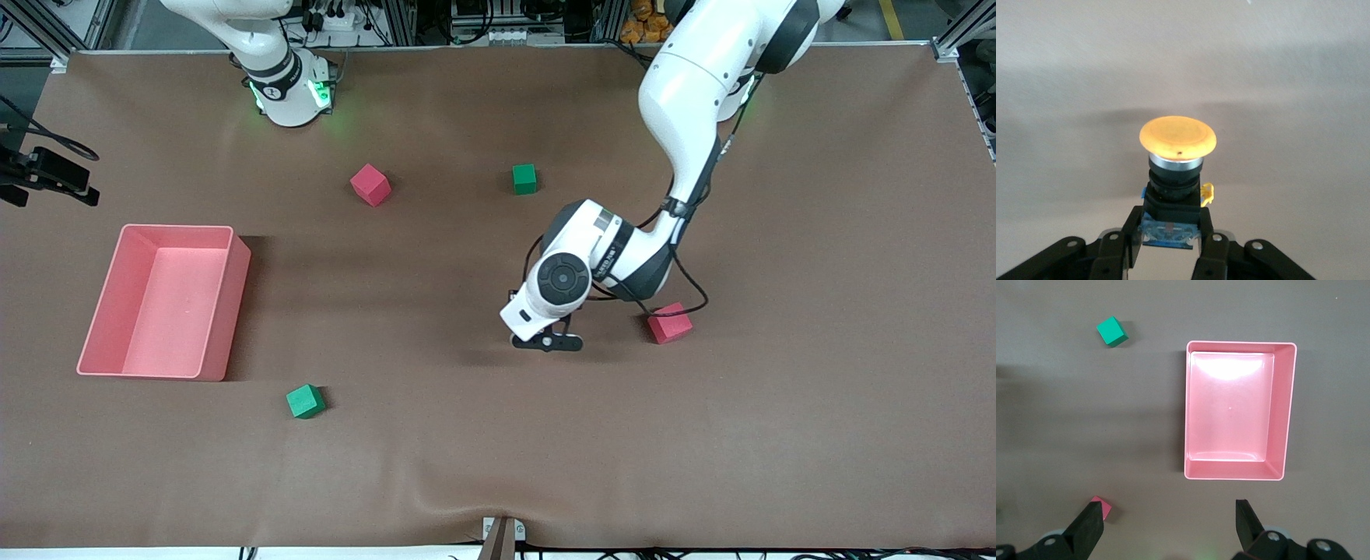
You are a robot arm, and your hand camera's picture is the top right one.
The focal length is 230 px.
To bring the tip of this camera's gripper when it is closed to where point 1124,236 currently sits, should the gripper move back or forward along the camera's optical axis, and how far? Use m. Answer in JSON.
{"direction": "back", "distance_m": 0.044}

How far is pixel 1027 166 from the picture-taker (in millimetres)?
217

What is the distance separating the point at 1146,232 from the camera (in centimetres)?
13.2

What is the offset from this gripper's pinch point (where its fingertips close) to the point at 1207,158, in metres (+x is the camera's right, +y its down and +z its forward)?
(0.032, -0.048, 0.052)

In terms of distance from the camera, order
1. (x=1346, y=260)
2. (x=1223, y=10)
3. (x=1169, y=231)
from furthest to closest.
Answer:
(x=1346, y=260), (x=1223, y=10), (x=1169, y=231)

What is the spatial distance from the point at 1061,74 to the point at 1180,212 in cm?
15.4

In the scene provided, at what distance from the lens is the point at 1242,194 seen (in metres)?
0.230

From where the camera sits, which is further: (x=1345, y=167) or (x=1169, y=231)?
(x=1345, y=167)

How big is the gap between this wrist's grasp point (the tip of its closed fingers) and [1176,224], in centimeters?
4.1

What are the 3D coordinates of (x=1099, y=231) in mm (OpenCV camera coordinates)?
(-92, 96, 244)

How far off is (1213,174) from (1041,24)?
0.634 feet

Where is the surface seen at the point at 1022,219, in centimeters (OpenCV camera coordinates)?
(-17.2, 8.2, 23.8)

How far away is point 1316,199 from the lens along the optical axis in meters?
0.234

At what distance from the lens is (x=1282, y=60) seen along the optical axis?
188mm

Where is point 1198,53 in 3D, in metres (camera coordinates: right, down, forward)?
(0.011, -0.073, 0.185)

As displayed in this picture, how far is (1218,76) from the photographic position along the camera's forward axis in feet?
0.628

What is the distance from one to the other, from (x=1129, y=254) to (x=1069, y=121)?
5.27 inches

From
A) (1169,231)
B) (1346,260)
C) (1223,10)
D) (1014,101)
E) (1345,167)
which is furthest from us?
(1346,260)

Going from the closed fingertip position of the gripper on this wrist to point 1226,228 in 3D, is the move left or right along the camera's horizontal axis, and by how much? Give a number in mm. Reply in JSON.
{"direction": "right", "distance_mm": 56}

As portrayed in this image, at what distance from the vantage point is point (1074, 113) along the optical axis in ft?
0.656

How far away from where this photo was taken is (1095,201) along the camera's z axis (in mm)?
231

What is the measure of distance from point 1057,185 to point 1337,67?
0.919ft

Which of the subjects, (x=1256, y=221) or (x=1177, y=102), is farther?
(x=1256, y=221)

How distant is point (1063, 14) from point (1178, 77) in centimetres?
10.1

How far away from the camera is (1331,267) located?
267 millimetres

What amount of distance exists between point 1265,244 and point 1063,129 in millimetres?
188

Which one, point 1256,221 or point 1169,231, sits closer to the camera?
point 1169,231
